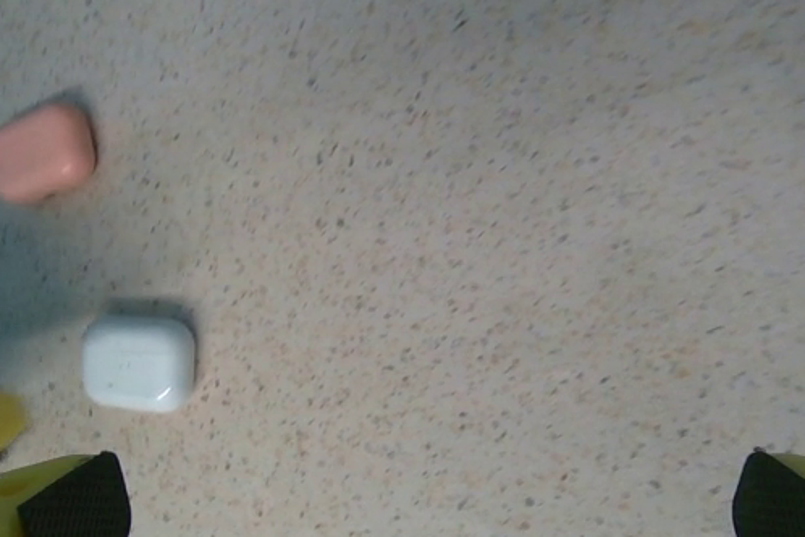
**Would the gripper have to move left or right to meet the pink case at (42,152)?**
Left.

**Ignoring left-right and up-down, how far ahead of the fingers along the gripper's pointing direction is the pink case? Round it.**
That'd be 24 cm.

